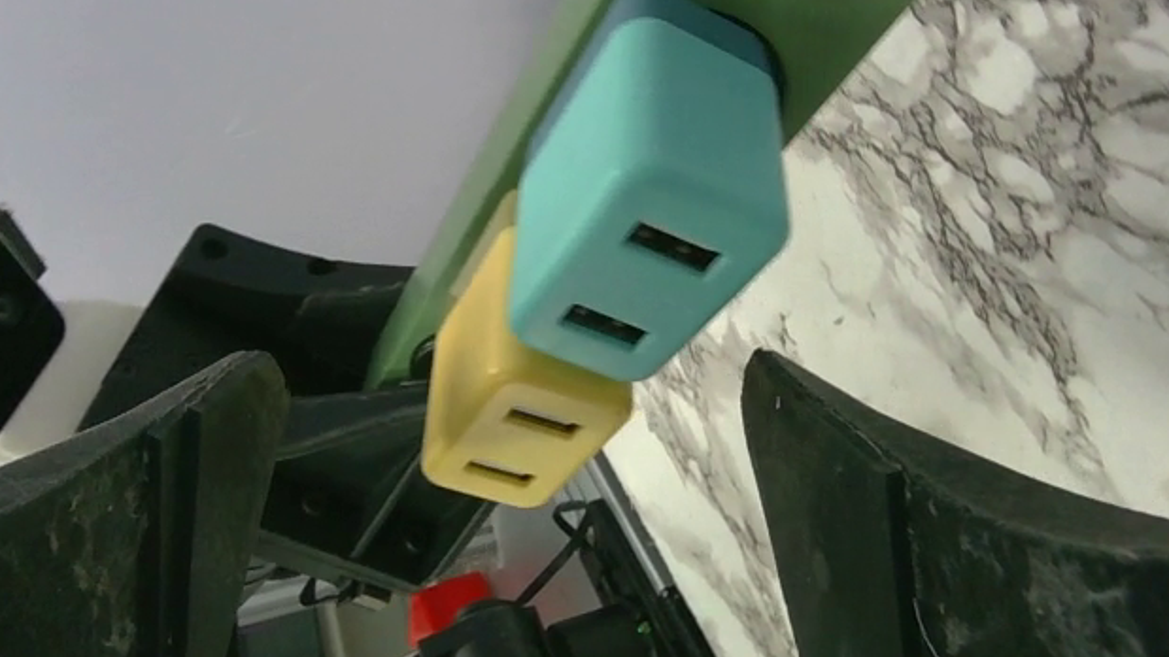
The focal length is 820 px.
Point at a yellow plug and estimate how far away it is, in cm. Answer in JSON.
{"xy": [524, 412], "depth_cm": 12.8}
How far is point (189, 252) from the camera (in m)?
0.240
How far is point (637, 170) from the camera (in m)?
0.093
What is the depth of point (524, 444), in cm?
13.1
